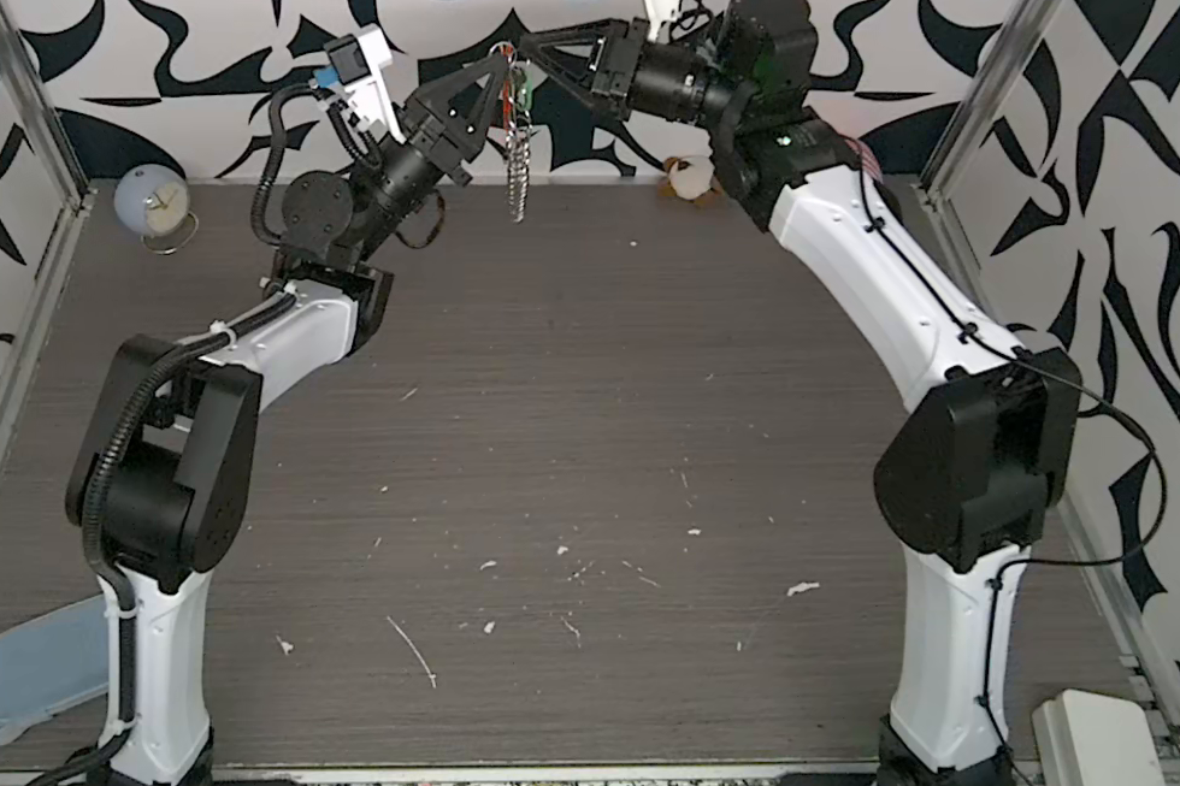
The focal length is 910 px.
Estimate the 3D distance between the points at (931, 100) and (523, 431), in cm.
71.3
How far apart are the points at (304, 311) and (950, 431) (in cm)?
43.5
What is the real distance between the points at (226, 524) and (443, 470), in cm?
41.7
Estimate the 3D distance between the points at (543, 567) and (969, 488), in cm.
45.7
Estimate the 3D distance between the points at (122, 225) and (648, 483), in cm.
69.6
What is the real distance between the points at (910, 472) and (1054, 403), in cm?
8.8
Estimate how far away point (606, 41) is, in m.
0.72
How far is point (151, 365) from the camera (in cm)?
55.9
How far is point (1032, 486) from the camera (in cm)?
55.8
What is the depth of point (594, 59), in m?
0.74
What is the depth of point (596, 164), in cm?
127.5
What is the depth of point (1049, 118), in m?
1.07
